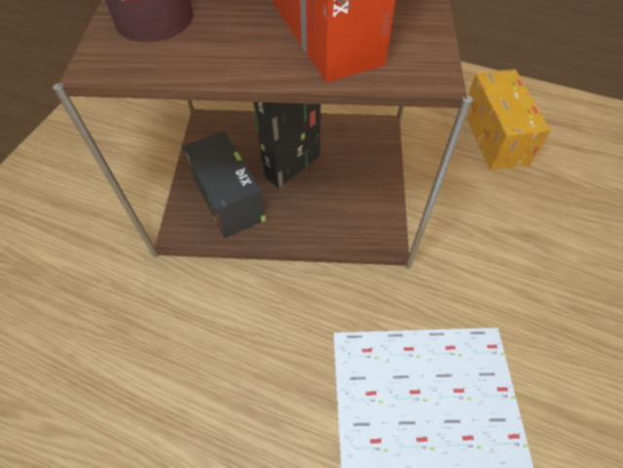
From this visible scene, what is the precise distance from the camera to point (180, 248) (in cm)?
65.1

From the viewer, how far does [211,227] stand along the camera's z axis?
0.669m

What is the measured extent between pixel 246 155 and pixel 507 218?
1.339ft

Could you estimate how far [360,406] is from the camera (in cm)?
54.6

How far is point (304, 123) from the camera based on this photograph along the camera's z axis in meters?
0.647

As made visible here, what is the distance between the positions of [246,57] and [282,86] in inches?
2.07

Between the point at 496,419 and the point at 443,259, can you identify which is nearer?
the point at 496,419

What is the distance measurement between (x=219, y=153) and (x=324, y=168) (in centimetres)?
16.8

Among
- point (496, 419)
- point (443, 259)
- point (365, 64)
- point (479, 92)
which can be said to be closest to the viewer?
point (365, 64)

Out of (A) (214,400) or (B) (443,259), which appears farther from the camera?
(B) (443,259)

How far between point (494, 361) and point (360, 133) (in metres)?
0.402

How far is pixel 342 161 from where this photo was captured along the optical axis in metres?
0.734

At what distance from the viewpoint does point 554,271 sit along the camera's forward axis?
63.9 cm

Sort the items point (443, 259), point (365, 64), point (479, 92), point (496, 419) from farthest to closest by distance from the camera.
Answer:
point (479, 92)
point (443, 259)
point (496, 419)
point (365, 64)

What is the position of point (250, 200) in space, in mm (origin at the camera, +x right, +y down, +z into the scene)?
(-81, -45, 620)

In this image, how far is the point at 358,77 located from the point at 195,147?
0.319 m

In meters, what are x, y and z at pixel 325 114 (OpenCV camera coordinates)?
(0.024, -0.202, 0.789)

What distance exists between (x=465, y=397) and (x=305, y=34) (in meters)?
0.436

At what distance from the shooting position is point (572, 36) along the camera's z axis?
7.732 ft

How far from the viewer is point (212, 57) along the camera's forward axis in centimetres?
42.7

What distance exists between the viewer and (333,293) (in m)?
0.624

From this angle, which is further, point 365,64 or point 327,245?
point 327,245

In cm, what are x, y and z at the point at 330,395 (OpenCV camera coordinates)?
(2.3, 19.1, 55.3)
